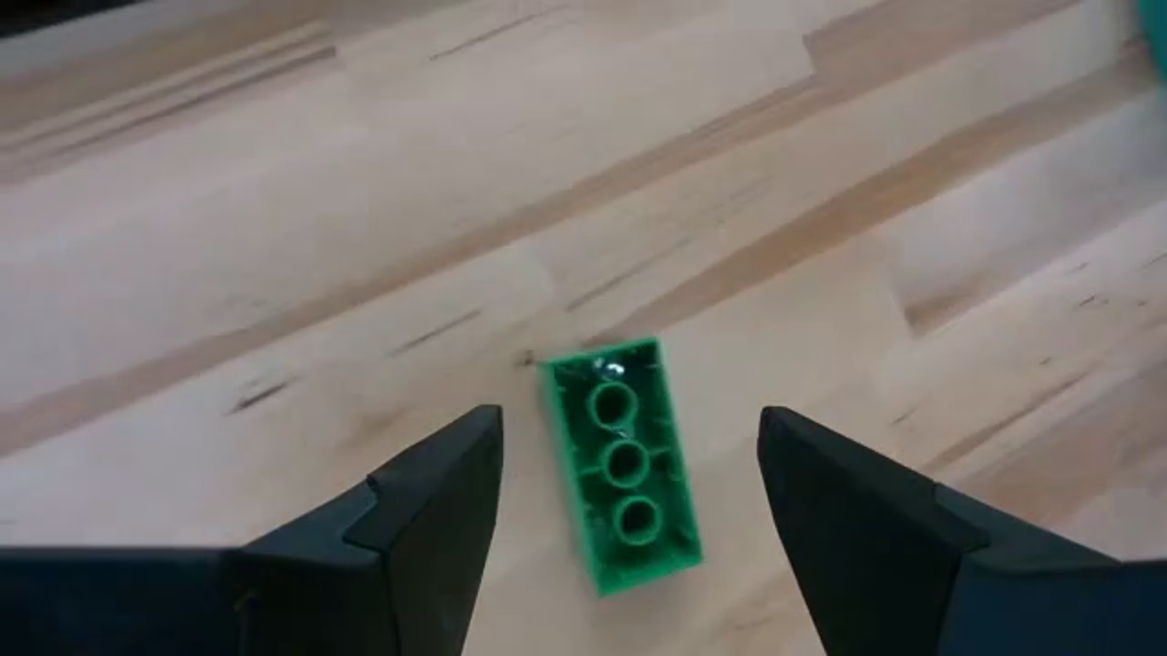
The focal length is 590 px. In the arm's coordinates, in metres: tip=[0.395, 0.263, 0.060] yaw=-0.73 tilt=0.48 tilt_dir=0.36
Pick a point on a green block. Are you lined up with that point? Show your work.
Green block: pixel (624, 465)
Where the gripper would land: (578, 417)
Gap right in the picture: about 0.013 m
Gap up in the picture: about -0.013 m
Picture right, in the arm's axes = (cos(yaw), sin(yaw)) = (cos(-0.73), sin(-0.73)) = (0.745, -0.667)
Picture up, in the arm's axes = (-sin(yaw), cos(yaw)) = (0.667, 0.745)
Move = gap right * picture right + gap up * picture up = 0.013 * (0.745, -0.667) + (-0.013) * (0.667, 0.745) = (0.001, -0.018) m
Goal = tip + move = (0.395, 0.263) + (0.001, -0.018) = (0.396, 0.245) m
Length of the move = sqrt(0.001^2 + (-0.018)^2) = 0.018 m
Lined up (within 0.02 m)? 0.018 < 0.02, so yes
